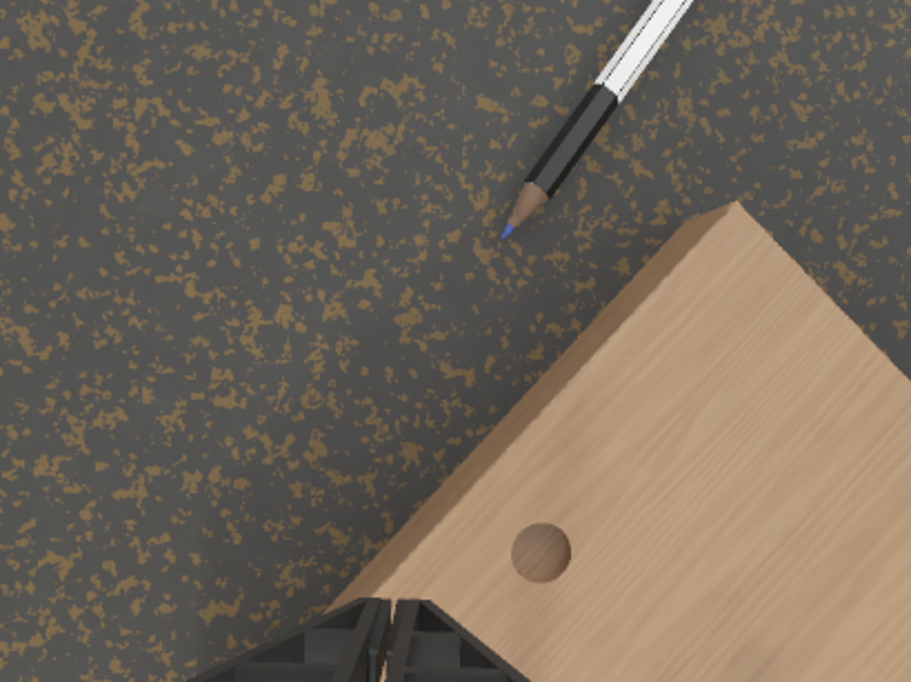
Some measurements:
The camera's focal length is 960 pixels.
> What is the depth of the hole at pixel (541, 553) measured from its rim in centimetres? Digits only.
0.6
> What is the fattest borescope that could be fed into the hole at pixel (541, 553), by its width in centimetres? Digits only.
1.4
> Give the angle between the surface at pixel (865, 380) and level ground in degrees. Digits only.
0
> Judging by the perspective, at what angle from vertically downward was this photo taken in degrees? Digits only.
6
